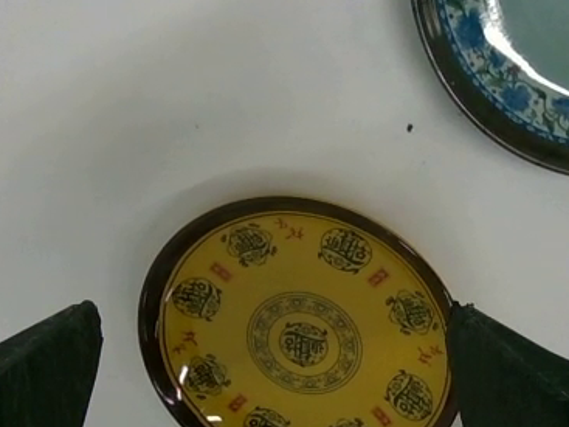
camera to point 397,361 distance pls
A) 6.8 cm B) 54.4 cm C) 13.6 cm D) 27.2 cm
D
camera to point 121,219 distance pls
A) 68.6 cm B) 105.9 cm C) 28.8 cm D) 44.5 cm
C
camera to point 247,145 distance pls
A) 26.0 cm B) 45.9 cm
A
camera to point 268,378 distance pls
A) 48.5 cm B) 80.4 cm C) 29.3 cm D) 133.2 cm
C
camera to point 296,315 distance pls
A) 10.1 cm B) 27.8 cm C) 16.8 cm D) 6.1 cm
B
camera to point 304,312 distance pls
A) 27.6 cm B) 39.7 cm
A
